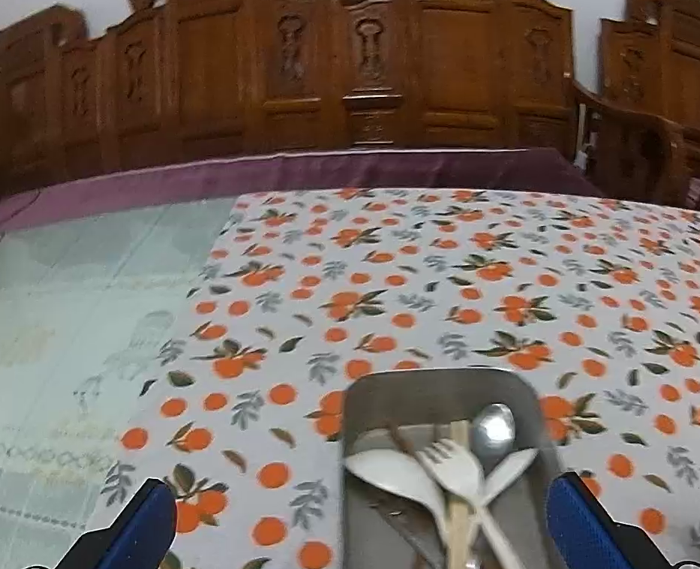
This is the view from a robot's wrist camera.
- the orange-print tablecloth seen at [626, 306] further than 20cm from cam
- yes
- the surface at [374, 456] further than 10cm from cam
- yes
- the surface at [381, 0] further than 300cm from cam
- no
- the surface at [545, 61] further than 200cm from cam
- no
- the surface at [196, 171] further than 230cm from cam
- no
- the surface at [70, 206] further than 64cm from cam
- yes
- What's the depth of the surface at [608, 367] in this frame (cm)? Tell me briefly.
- Approximately 35.4cm.
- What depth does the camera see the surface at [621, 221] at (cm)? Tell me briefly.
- 60.7cm.
